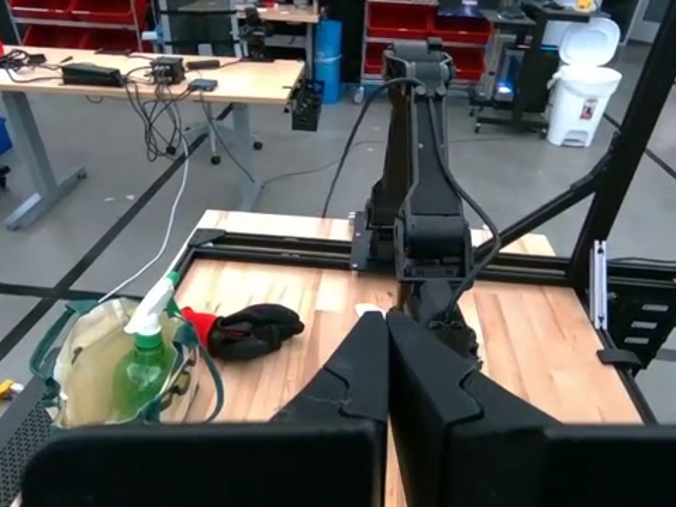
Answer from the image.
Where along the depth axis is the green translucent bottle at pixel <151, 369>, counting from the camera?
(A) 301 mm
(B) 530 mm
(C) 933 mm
B
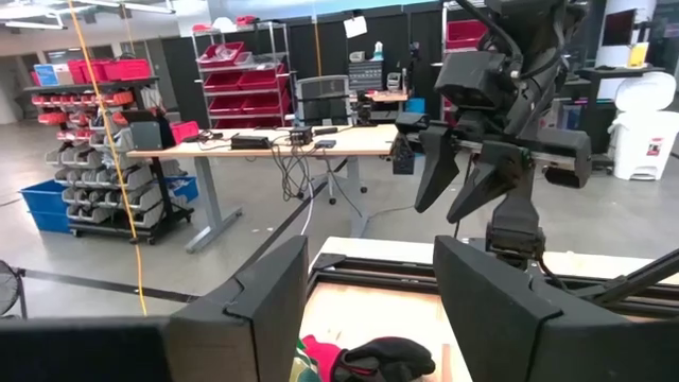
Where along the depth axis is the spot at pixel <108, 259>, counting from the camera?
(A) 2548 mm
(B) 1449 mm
A
